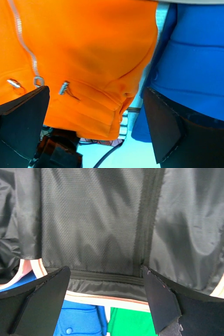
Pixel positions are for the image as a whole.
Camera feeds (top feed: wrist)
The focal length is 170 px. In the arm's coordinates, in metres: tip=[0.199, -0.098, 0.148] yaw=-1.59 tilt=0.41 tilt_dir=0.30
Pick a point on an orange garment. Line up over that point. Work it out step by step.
Orange garment: pixel (83, 43)
Where the gripper would land: (106, 53)
Gap right in the picture ~ -0.030 m
Gap up in the picture ~ 0.011 m
Picture right, in the arm's axes = (cos(yaw), sin(yaw)) = (cos(-1.59), sin(-1.59)) = (-0.019, -1.000)
Picture up, in the arm's axes = (-sin(yaw), cos(yaw)) = (1.000, -0.019)
Move = gap right * picture right + gap up * picture up = -0.030 * (-0.019, -1.000) + 0.011 * (1.000, -0.019) = (0.012, 0.030) m
New position = tip + move = (0.199, -0.098) + (0.012, 0.030) = (0.211, -0.068) m
Length of the move = sqrt(0.012**2 + 0.030**2) = 0.032 m
Lined up already (within 0.02 m)? 0.032 >= 0.02, so no
